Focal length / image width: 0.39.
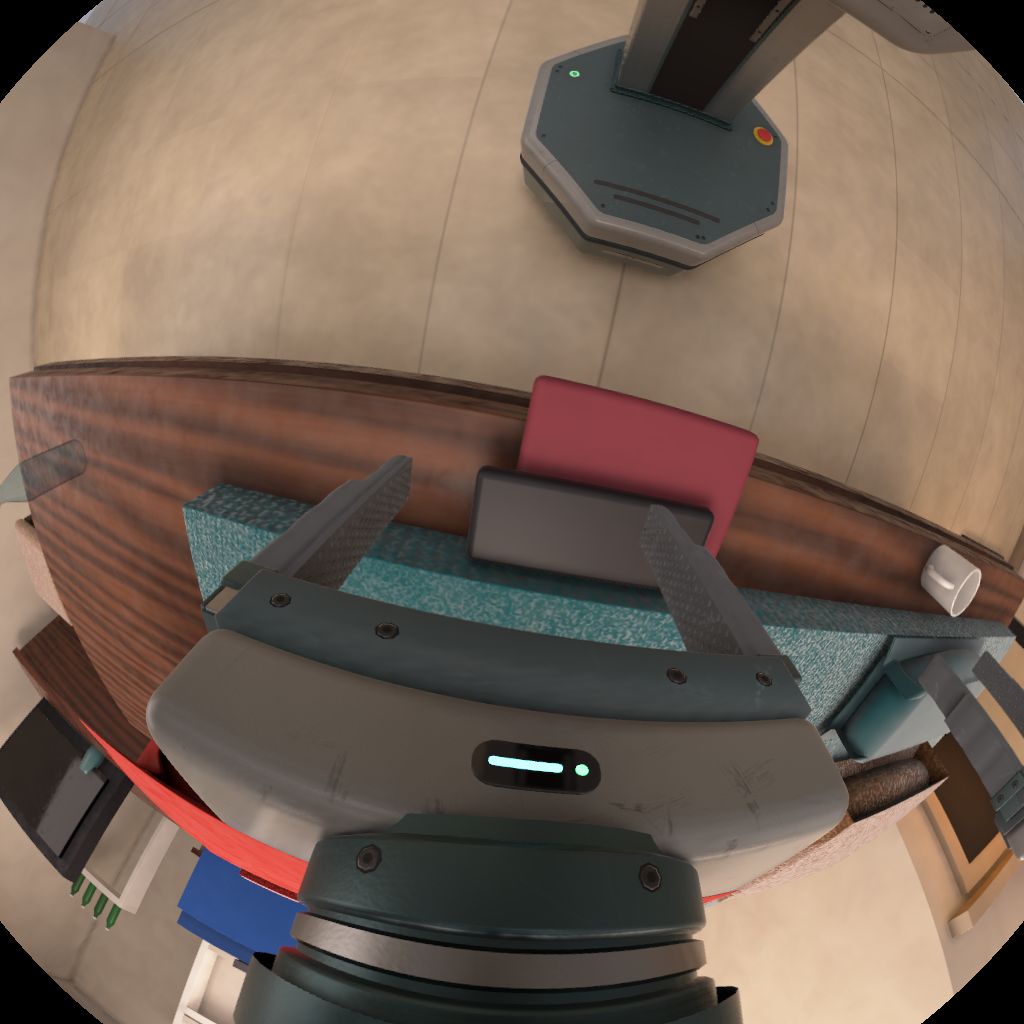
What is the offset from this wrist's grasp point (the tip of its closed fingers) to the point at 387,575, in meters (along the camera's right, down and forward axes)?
(-0.122, 0.063, 0.135)

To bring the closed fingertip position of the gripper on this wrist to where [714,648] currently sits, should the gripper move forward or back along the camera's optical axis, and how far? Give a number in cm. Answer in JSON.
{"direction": "back", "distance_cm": 9.5}

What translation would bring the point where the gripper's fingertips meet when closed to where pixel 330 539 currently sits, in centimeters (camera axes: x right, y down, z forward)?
(-6.7, 1.5, -9.1)

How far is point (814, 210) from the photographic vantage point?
0.65 m

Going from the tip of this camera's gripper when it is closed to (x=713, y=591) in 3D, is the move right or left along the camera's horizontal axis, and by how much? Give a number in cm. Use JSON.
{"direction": "right", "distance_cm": 6.3}

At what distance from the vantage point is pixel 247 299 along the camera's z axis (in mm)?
863

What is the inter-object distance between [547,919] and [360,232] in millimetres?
1154

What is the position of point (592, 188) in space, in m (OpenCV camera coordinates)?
(0.145, -0.582, 0.534)

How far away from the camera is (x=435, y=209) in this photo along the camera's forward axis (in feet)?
2.52

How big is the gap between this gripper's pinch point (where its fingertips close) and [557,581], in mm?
171

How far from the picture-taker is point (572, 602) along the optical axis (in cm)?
34.1

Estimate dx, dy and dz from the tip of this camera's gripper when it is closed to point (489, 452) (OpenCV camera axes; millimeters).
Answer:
(-31, -50, 161)

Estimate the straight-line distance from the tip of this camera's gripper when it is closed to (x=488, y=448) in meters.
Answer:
0.17

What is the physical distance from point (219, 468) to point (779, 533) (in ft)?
2.21

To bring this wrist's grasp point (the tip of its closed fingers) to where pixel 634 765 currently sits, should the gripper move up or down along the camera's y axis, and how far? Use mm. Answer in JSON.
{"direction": "down", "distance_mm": 45}

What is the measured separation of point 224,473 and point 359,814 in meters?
0.50

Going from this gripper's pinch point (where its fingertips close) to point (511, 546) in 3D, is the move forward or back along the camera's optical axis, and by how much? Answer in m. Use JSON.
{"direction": "forward", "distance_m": 0.140}

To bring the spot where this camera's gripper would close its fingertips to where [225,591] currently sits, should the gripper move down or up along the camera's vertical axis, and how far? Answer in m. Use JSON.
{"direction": "down", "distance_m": 0.026}

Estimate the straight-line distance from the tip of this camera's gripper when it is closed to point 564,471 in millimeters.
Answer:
141

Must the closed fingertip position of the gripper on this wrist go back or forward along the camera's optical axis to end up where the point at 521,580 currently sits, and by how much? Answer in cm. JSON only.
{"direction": "forward", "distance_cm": 14.3}
